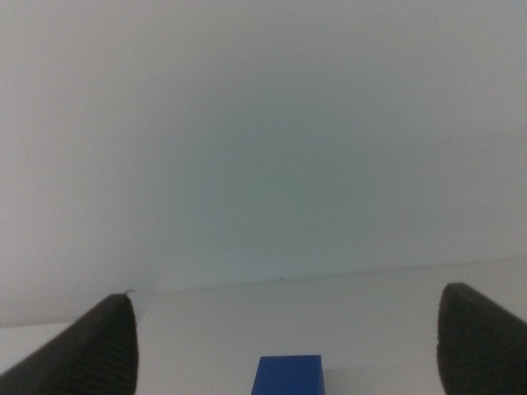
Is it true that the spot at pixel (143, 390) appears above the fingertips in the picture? No.
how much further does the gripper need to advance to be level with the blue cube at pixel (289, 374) Looks like 21.0 cm.
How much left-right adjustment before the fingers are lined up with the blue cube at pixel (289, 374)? 1.1 cm to the right, roughly.
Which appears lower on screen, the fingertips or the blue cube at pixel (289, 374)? The blue cube at pixel (289, 374) is lower in the photo.
